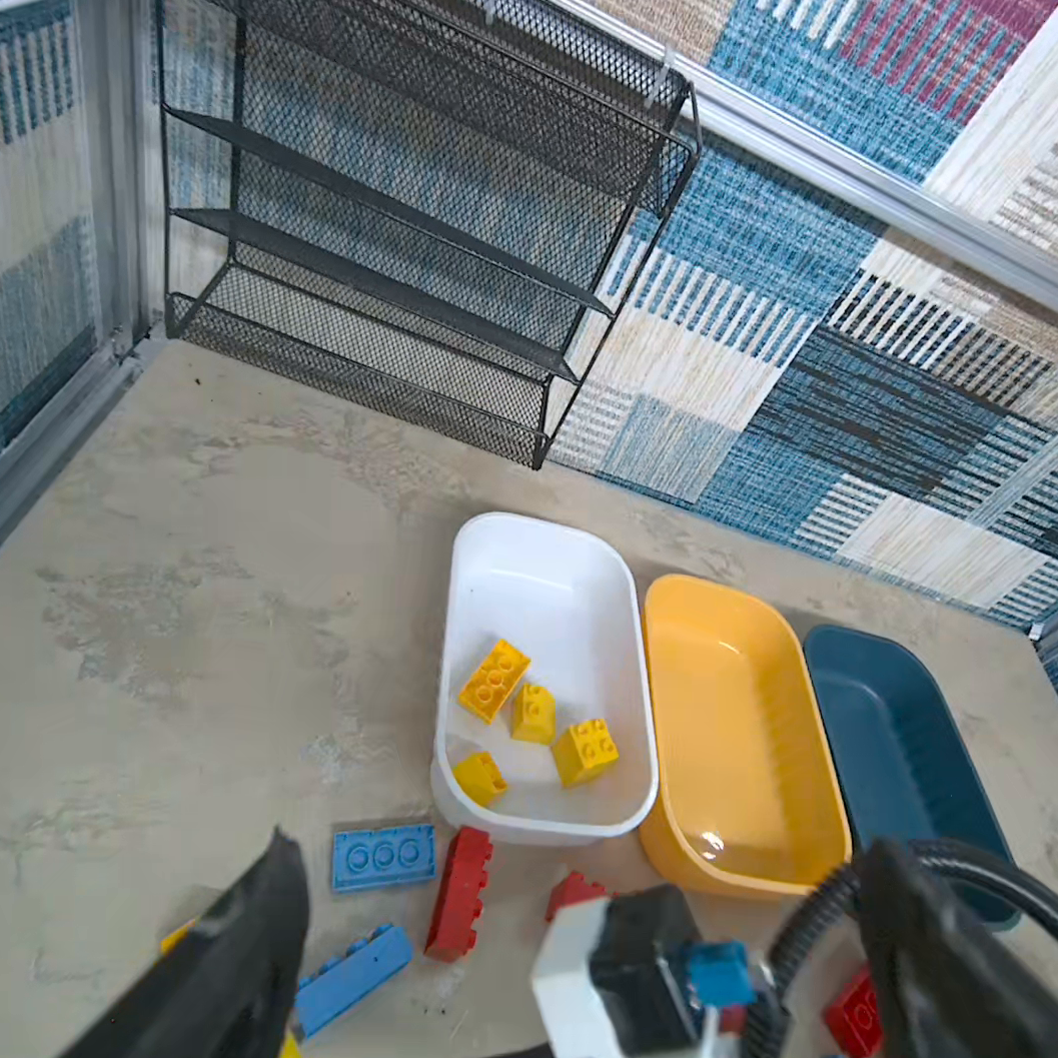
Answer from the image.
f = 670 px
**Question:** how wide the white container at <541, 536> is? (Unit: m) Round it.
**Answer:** 0.17 m.

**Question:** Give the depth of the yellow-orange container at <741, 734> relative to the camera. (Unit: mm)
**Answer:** 602 mm.

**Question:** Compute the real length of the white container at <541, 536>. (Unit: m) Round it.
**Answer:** 0.26 m.

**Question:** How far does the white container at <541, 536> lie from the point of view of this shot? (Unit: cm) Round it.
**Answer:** 61 cm.

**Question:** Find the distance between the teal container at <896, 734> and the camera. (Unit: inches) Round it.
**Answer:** 27 in.

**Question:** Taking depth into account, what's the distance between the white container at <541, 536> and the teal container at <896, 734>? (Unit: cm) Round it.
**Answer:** 41 cm.

